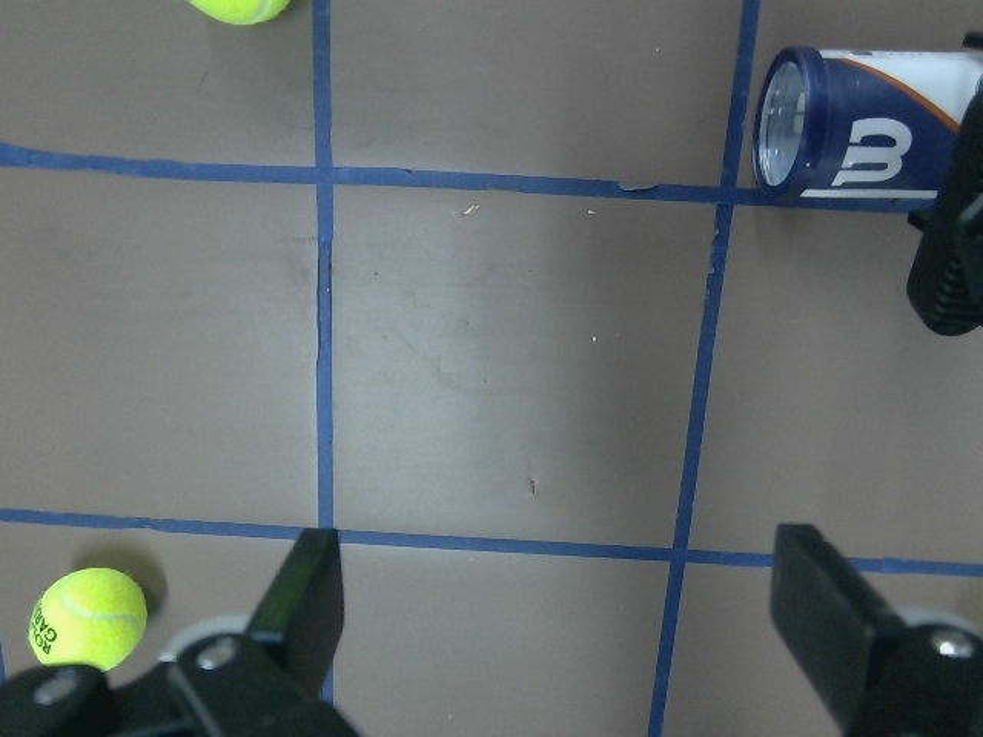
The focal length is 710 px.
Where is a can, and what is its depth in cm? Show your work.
Location: (854, 123)
Endpoints: (867, 196), (868, 50)
Span in pixels = sqrt((868 - 867)^2 + (196 - 50)^2) = 146 px
Physical span: about 6.9 cm
Distance = focal length * physical span / span in pixels = 710 * 6.9 / 146 = 33.6 cm
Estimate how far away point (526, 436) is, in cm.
47.2
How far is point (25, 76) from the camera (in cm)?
42.6
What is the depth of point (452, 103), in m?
0.425
